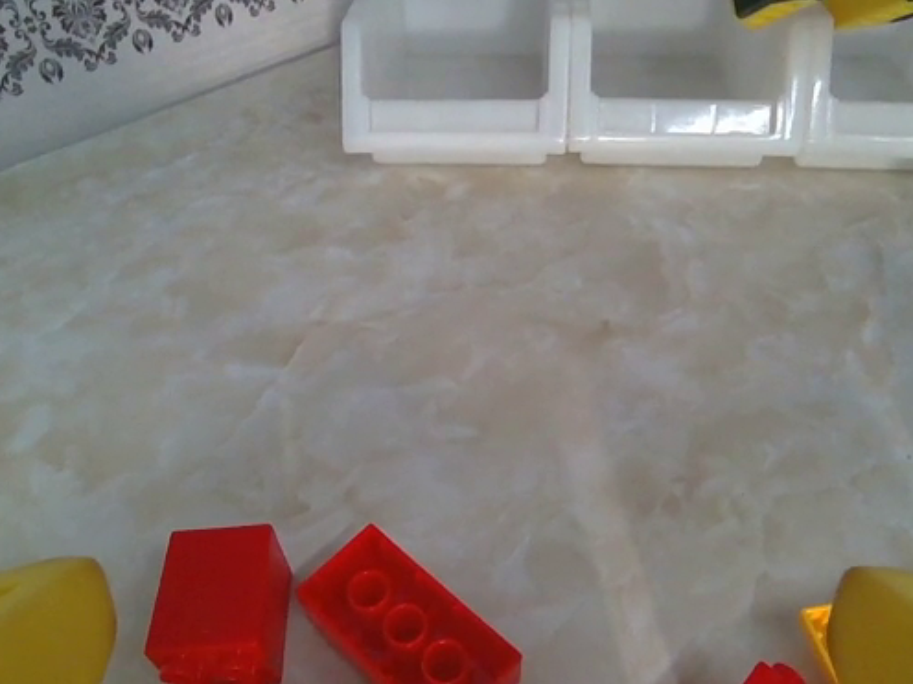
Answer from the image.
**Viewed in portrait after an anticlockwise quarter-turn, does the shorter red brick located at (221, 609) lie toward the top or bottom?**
Bottom

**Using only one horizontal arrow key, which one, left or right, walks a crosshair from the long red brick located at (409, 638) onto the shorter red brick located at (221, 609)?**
Left

